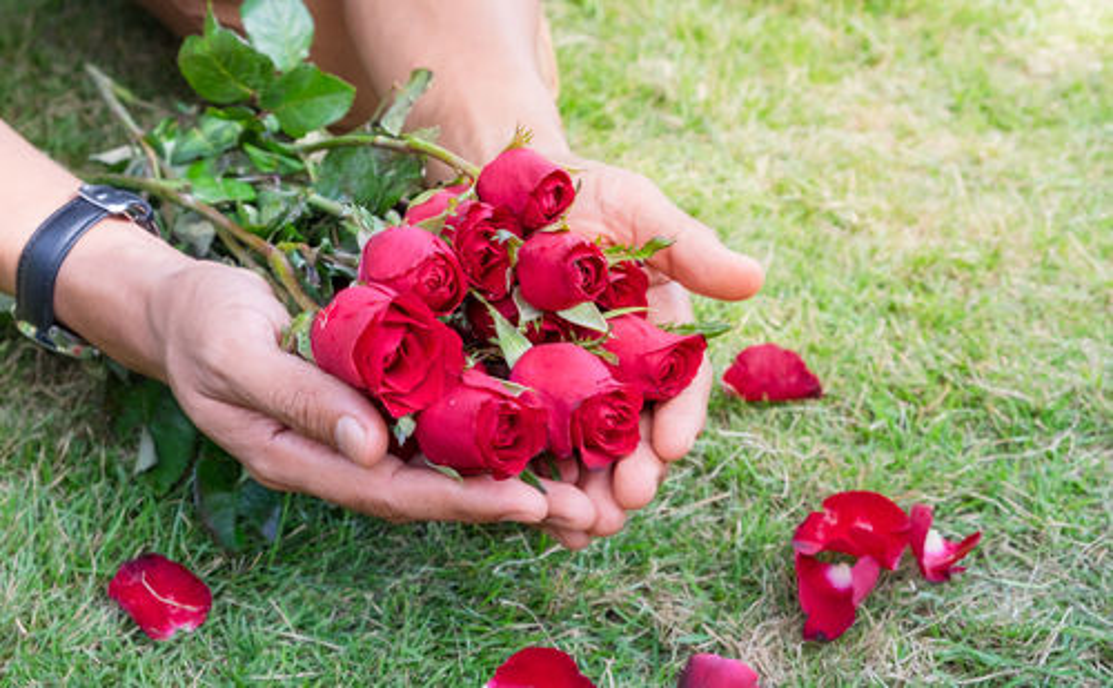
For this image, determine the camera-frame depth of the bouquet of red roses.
Close to 55.7 cm.

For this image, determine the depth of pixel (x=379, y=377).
Close to 51.6 cm.

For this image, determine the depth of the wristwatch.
Close to 63.5 cm.

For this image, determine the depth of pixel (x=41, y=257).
Close to 63.5 cm.

